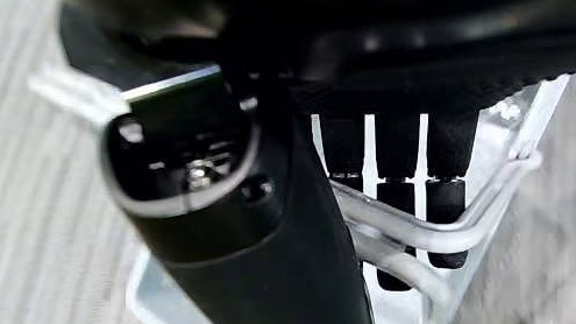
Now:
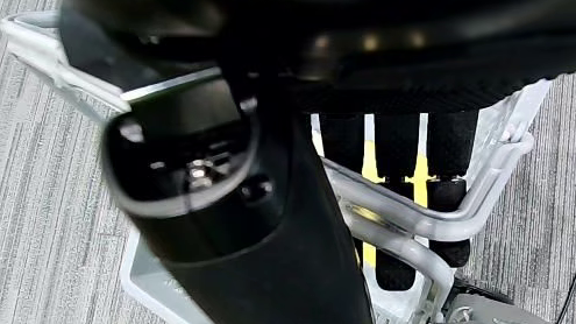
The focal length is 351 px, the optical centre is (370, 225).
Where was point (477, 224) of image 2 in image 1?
moved
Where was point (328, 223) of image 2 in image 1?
on the gripper
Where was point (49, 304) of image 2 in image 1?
out of view
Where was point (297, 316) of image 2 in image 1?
on the gripper
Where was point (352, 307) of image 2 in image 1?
on the gripper
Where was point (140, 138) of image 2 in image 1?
on the gripper
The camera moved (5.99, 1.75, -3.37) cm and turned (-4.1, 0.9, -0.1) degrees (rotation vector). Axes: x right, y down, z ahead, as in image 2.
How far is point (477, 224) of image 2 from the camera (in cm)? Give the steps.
In image 1: it moved, so can't triangulate
Depth by eye ≈ 12.1 cm
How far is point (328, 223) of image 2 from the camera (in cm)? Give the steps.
In image 1: it moves with the camera, so can't triangulate
Depth by eye ≈ 6.1 cm
